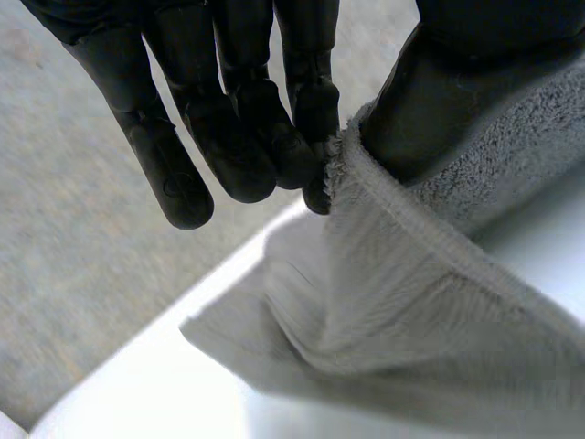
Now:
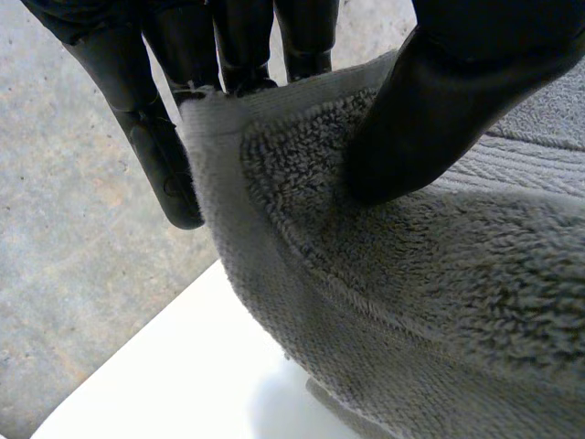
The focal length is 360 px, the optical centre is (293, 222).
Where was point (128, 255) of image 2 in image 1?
[124, 276]
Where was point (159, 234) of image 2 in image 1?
[152, 260]
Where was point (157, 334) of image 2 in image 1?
[144, 344]
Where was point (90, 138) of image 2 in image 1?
[96, 180]
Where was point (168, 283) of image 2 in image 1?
[158, 302]
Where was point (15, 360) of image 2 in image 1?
[27, 361]
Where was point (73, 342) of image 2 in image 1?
[75, 347]
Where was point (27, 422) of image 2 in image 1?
[35, 412]
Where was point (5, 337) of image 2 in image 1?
[20, 341]
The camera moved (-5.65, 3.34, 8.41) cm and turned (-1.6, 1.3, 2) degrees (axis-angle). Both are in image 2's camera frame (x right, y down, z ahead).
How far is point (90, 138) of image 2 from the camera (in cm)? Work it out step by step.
In image 1: (96, 180)
Lens distortion: small
Without the rotation = (96, 180) rotated by (1.6, -1.3, -2) degrees = (83, 176)
Disparity in y = 176 - 138 = 38 px
Pixels from centre = 176 - 222 = -46 px
Depth = (focal length * move down - pixels from centre * move ahead) / disparity = (360 * 3.34 - (-46) * 8.41) / 38 = (1202.4 - (-386.86)) / 38 = 1589.26 / 38 = 41.8 cm
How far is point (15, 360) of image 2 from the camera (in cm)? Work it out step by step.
In image 1: (27, 361)
Lens distortion: small
Without the rotation = (27, 361) rotated by (1.6, -1.3, -2) degrees = (22, 361)
Disparity in x = 22 - 15 = 7 px, too small to triangulate
Estimated depth: about 39.7 cm
